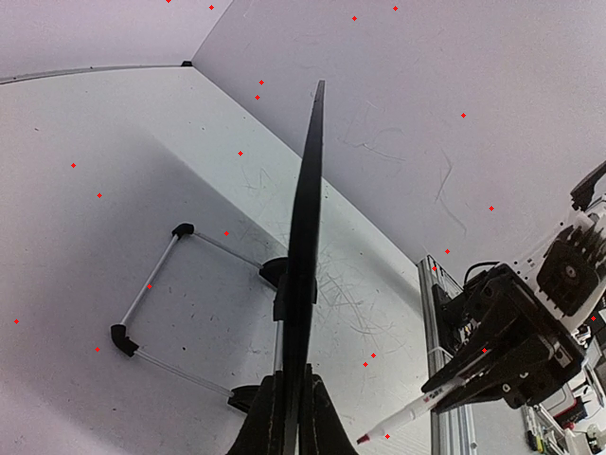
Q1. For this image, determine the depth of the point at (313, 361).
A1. around 31.9 cm

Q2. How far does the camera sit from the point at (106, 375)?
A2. around 18.2 cm

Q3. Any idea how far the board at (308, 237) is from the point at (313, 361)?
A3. around 28.7 cm

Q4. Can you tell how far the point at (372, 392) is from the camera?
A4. around 33.9 cm

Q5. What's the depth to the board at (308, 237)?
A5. around 7.1 cm

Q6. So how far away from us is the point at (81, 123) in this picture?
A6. around 32.4 cm

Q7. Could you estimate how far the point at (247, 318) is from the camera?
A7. around 30.8 cm

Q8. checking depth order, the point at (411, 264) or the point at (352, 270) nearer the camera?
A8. the point at (352, 270)

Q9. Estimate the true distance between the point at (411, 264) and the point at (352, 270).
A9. around 26.6 cm

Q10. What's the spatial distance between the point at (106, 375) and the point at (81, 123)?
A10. around 29.8 cm

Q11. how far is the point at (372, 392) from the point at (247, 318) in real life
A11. around 17.9 cm

